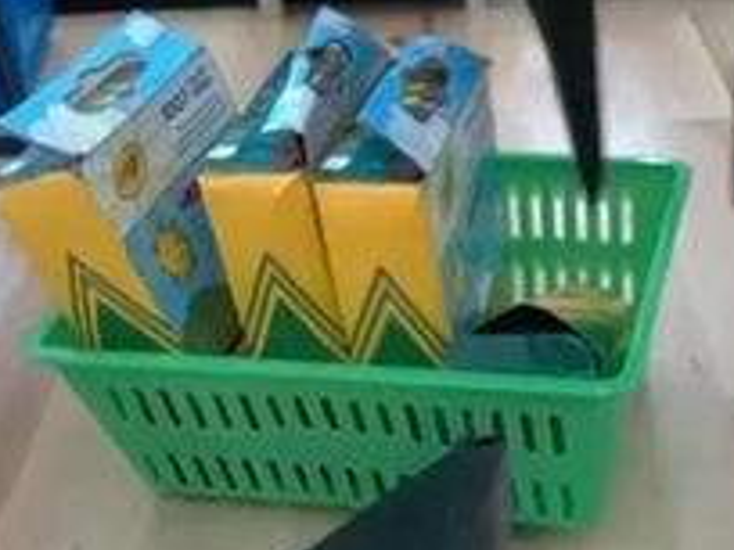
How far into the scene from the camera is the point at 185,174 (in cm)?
30.0

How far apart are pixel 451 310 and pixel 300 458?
0.180 feet

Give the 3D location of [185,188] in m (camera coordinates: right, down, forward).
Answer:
(-0.042, -0.021, 0.300)

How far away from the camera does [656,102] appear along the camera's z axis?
0.515m

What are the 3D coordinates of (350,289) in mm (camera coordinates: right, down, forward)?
(-3, 3, 284)

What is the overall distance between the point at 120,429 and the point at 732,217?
237 millimetres

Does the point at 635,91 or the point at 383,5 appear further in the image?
the point at 383,5

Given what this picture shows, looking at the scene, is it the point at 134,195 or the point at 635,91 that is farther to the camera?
the point at 635,91

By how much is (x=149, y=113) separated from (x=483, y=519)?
0.690 ft

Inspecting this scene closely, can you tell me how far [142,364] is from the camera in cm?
29.0

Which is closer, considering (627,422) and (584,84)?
(584,84)

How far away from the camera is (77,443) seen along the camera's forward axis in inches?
14.32

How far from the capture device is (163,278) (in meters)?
0.292

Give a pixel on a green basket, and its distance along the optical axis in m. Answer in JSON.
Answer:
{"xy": [368, 415], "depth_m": 0.283}

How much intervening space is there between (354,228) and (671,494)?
0.118 m

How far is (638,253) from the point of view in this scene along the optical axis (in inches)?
13.81

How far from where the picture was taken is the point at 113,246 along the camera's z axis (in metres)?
0.279

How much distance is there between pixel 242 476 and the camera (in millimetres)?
317
